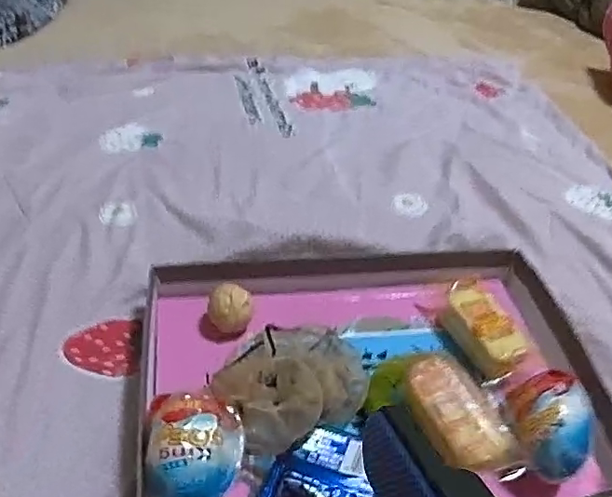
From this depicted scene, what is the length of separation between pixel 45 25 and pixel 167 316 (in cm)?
98.0

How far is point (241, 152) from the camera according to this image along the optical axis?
0.610 m

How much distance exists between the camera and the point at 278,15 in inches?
45.46

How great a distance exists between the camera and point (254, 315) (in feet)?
1.391

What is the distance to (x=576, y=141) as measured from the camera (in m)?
0.722

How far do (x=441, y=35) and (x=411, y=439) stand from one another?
1.152 metres

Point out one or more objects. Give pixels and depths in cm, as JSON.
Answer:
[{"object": "shallow box tray", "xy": [154, 360], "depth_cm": 36.5}, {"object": "blue wrapper", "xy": [319, 495], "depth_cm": 28.4}, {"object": "walnut", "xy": [232, 308], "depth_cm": 39.5}]

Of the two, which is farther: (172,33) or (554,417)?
(172,33)

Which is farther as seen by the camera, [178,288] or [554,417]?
[178,288]

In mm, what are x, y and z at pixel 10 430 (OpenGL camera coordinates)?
(-178, -115, -310)

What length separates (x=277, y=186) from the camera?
554mm

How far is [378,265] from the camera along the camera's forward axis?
0.457 m

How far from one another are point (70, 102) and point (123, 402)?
1.596ft

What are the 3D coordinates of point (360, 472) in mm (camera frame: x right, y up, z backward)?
(34, -121, -299)

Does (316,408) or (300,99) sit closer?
(316,408)

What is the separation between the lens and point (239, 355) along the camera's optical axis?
0.339 metres

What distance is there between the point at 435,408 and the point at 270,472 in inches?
3.94

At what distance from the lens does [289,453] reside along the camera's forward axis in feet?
1.011
